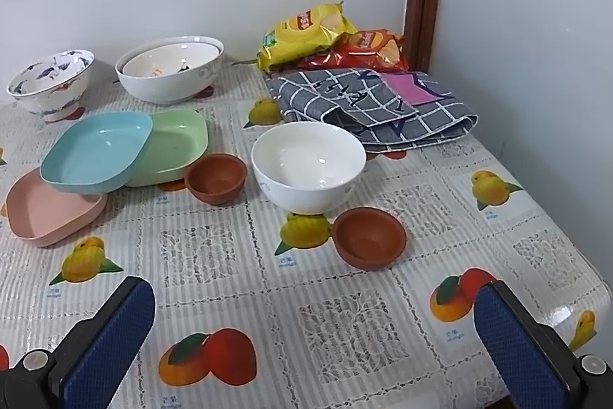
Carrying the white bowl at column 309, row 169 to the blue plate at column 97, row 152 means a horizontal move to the left in the frame.
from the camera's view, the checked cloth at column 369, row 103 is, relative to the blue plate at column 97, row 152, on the right.
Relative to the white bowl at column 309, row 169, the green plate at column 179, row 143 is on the left in the image.
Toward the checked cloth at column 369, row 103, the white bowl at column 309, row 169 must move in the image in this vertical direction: up.
